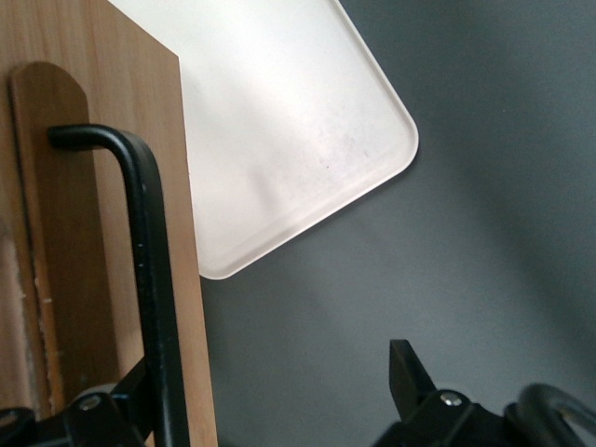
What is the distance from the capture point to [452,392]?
9.7 centimetres

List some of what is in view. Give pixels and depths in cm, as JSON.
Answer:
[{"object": "handle", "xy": [149, 279], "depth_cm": 11.1}]

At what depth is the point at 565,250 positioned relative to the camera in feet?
1.076

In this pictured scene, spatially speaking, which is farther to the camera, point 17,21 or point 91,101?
point 91,101

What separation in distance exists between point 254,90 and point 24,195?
0.283 metres

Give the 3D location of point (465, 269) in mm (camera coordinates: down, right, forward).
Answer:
(44, 158, 346)

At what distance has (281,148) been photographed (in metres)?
0.365

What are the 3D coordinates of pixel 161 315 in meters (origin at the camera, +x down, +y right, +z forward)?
(0.029, -0.045, 0.113)

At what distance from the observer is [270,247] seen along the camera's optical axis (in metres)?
0.376

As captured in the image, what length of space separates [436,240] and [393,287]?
6.2 cm

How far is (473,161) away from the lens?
334 millimetres

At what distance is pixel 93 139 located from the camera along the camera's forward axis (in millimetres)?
119

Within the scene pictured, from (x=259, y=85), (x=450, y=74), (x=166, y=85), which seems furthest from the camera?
(x=259, y=85)

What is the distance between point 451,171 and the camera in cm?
33.9

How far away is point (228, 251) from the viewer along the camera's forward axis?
385 millimetres

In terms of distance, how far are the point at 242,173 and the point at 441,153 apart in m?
0.198

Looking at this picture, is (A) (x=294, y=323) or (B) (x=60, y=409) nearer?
(B) (x=60, y=409)

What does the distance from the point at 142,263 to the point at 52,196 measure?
0.139ft
